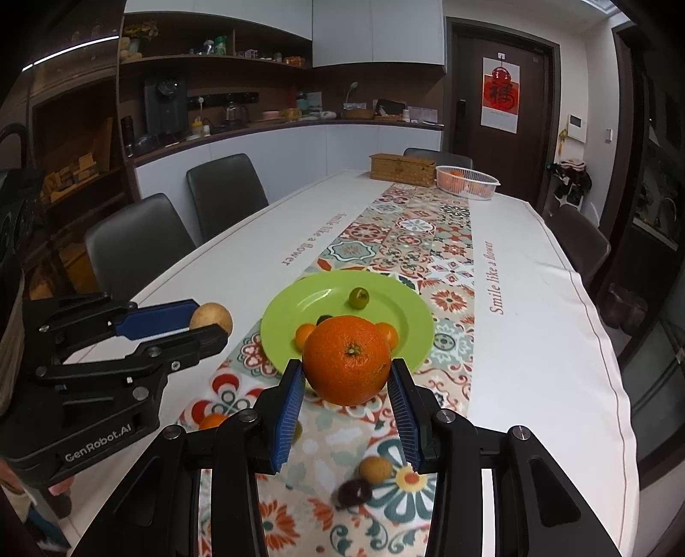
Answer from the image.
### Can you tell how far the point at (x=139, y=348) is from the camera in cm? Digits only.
9.2

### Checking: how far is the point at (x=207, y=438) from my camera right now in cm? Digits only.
6.7

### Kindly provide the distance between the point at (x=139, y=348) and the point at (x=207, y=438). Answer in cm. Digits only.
6.0

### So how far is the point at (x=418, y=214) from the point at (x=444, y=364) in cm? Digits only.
49.5

